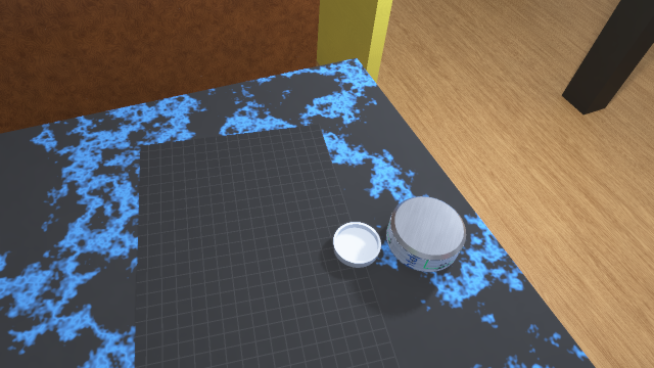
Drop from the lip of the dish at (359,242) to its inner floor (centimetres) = 0.8
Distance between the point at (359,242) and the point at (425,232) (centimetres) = 7.6
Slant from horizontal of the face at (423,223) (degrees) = 0
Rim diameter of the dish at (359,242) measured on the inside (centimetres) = 4.9
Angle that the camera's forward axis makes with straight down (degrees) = 39
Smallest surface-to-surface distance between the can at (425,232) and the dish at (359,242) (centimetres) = 0.9
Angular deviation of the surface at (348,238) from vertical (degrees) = 90
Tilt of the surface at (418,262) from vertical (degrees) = 1
